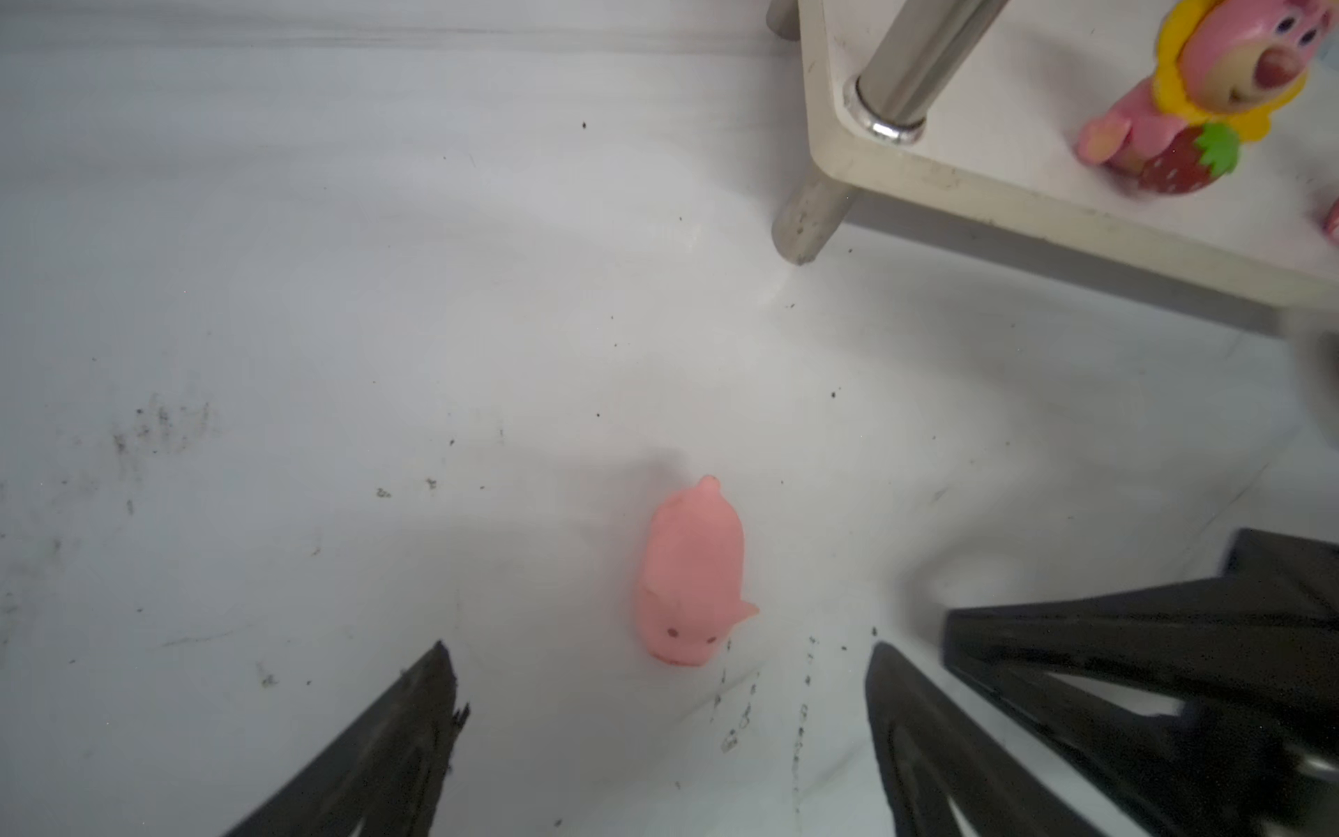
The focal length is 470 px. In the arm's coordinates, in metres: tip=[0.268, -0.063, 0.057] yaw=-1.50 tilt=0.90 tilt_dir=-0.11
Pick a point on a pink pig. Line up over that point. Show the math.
Pink pig: pixel (690, 605)
Going straight down, the gripper lands at: (619, 662)
Gap right in the image ≈ 0.016 m
Gap up in the image ≈ 0.013 m
Image right, in the arm's axes = (cos(yaw), sin(yaw)) = (cos(-1.50), sin(-1.50)) = (0.071, -0.997)
Image up, in the arm's axes = (-sin(yaw), cos(yaw)) = (0.997, 0.071)
Move = gap right × image right + gap up × image up = 0.016 × (0.071, -0.997) + 0.013 × (0.997, 0.071) = (0.014, -0.015) m
Target = tip + move = (0.268, -0.063) + (0.014, -0.015) = (0.282, -0.078) m
Distance to move = √(0.014² + (-0.015)²) = 0.021 m
Lined up already (within 0.02 m)? 0.021 ≥ 0.02, so no
